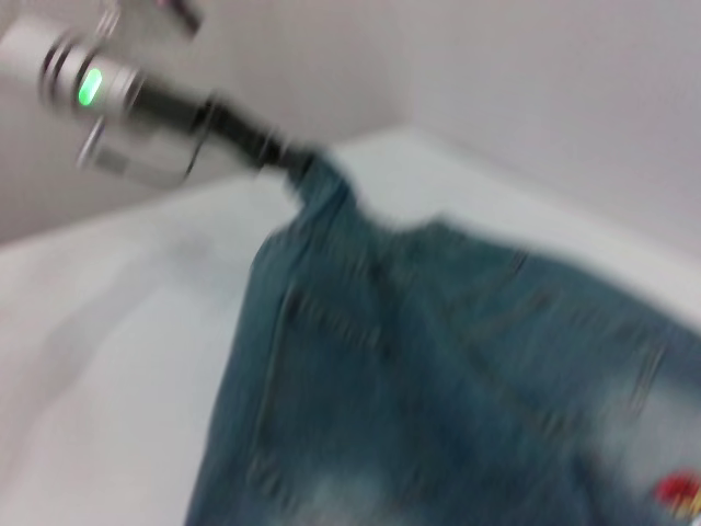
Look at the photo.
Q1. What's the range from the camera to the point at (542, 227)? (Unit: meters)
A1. 0.632 metres

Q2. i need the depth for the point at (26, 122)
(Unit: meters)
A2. 1.210 metres

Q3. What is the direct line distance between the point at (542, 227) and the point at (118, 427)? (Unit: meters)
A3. 0.408 metres

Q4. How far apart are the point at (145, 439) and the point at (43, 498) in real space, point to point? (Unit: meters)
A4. 0.070 metres

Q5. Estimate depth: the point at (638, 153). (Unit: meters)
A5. 0.564 metres

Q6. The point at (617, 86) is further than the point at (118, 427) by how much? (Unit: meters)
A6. 0.076 metres

